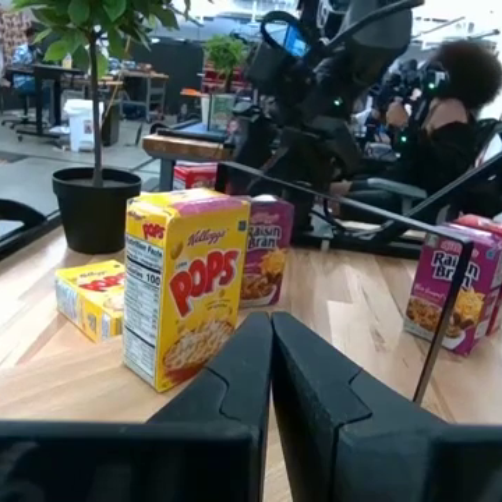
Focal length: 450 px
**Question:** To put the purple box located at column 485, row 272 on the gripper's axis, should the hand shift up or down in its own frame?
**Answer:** In the gripper's frame, the vertical direction toward the purple box located at column 485, row 272 is down.

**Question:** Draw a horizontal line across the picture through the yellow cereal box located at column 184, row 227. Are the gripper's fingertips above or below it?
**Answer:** The gripper's fingertips appear below the yellow cereal box located at column 184, row 227 in the picture.

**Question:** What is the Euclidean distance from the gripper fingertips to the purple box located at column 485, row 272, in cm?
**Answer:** The gap is 42.5 cm.

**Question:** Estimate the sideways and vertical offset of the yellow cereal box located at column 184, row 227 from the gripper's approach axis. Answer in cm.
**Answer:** Go 4.0 cm to the left and 2.3 cm down.

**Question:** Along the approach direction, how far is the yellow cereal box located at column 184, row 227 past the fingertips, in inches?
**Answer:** 6.6 in along the approach axis.

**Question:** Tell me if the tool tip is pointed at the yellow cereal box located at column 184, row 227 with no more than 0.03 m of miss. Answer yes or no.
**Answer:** No.

